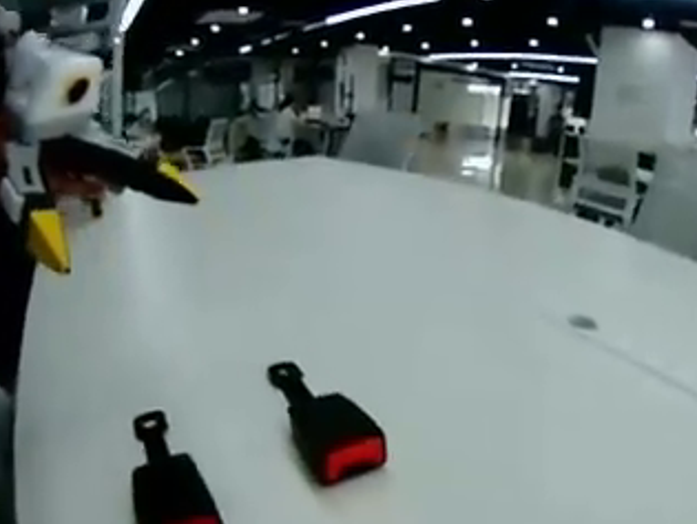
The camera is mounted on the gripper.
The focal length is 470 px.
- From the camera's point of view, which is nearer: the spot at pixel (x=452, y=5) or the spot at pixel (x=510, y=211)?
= spot at pixel (x=510, y=211)
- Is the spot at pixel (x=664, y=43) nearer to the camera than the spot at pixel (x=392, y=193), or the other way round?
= spot at pixel (x=392, y=193)
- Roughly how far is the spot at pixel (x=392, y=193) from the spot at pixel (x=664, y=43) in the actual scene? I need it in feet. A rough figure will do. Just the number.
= 13
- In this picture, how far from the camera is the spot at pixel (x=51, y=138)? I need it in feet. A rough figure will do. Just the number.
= 1
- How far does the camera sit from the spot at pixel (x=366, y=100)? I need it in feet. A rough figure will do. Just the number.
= 20
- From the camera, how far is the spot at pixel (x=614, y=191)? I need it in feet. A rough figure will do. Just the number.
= 8
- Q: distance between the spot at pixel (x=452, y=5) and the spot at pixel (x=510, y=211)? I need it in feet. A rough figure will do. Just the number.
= 16
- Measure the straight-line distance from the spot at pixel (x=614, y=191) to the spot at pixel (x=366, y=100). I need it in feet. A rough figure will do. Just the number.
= 13
